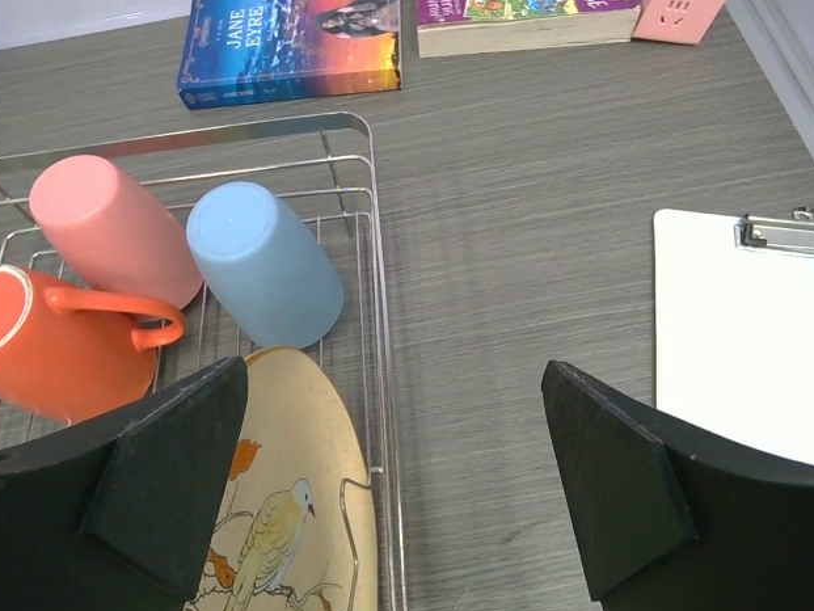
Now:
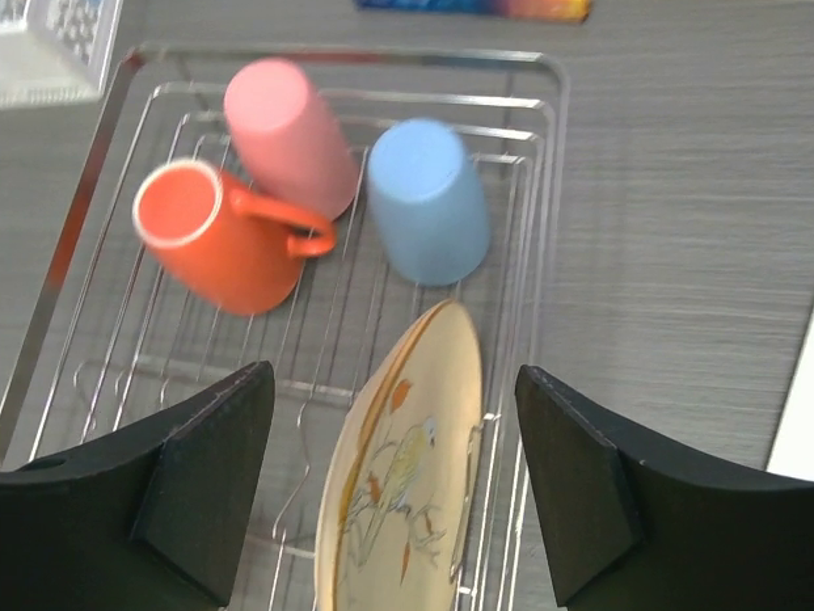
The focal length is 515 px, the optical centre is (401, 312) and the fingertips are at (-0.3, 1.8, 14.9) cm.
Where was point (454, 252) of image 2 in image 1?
[305, 310]
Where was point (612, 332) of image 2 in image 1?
[485, 357]
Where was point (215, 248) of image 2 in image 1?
[33, 352]
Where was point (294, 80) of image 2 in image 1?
[102, 170]
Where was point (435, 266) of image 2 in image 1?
[287, 327]
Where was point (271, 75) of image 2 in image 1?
[78, 169]
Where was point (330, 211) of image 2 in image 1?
[178, 299]
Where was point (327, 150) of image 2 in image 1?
[156, 235]
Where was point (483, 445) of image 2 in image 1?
[377, 504]
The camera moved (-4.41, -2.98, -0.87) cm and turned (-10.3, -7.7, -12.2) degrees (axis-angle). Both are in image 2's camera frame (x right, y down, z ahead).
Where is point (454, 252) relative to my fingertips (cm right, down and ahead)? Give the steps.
Match in image 1: (305, 310)
Lens distortion: small
With the camera's turn undone = (305, 310) rotated by (10.3, 7.7, 12.2) degrees = (386, 205)
Parallax in x = 386 - 454 = -68 px
Pixels from centre = 386 - 401 = -15 px
Depth = (focal length * move right - pixels from centre * move ahead) / parallax = (515 * (-4.41) - (-15) * (-0.87)) / (-68) = (-2271.15 - 13.05) / (-68) = -2284.2 / (-68) = 33.6 cm
Right of the camera = (x - centre x) * depth / focal length = (454 - 401) * 33.6 / 515 = 3.5 cm
Down from the camera = (y - centre y) * depth / focal length = (252 - 312) * 33.6 / 515 = -3.9 cm
From the fingertips = (right, down, depth) - fingertips = (3.5, -3.9, 33.6) - (-0.3, 1.8, 14.9) = (3.8, -5.7, 18.7) cm
If I closed now, would that point be between the fingertips? no
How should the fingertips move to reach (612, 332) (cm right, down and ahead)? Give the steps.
Match in image 1: (485, 357)
Lens distortion: small
With the camera's turn undone = (485, 357) rotated by (10.3, 7.7, 12.2) degrees = (555, 289)
Parallax in x = 555 - 612 = -57 px
Pixels from centre = 555 - 401 = 154 px
Depth = (focal length * move right - pixels from centre * move ahead) / parallax = (515 * (-4.41) - 154 * (-0.87)) / (-57) = (-2271.15 - (-133.98)) / (-57) = -2137.17 / (-57) = 37.5 cm
Right of the camera = (x - centre x) * depth / focal length = (612 - 401) * 37.5 / 515 = 15.4 cm
Down from the camera = (y - centre y) * depth / focal length = (332 - 312) * 37.5 / 515 = 1.5 cm
From the fingertips = (right, down, depth) - fingertips = (15.4, 1.5, 37.5) - (-0.3, 1.8, 14.9) = (15.7, -0.3, 22.6) cm
If I closed now, would that point be between the fingertips? no
